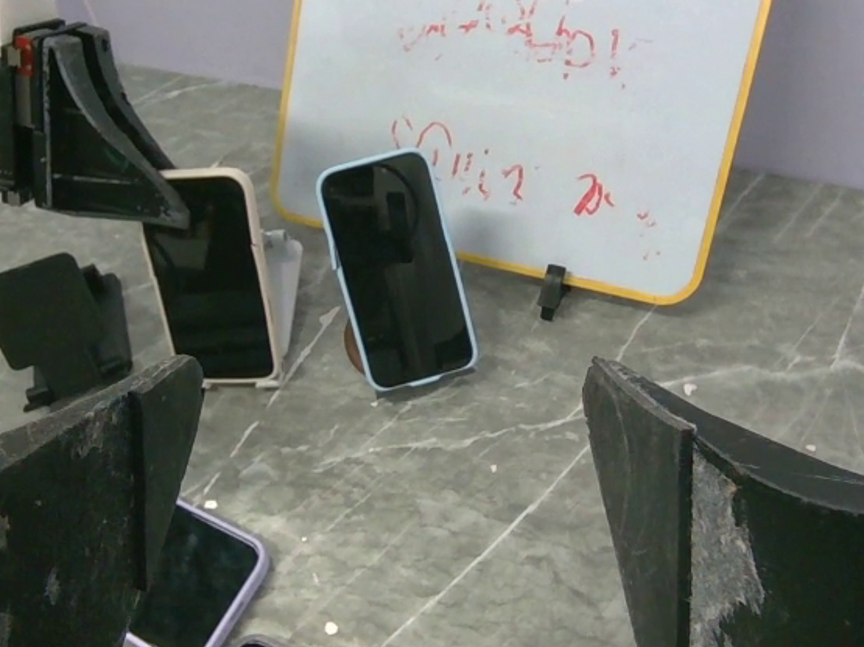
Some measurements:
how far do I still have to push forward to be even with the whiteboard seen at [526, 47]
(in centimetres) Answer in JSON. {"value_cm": 36.2}
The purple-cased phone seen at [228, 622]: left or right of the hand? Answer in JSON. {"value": "left"}
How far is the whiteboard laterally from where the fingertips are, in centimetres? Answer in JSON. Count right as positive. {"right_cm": 8.3}
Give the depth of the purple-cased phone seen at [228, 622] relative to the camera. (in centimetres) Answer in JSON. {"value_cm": 35.9}
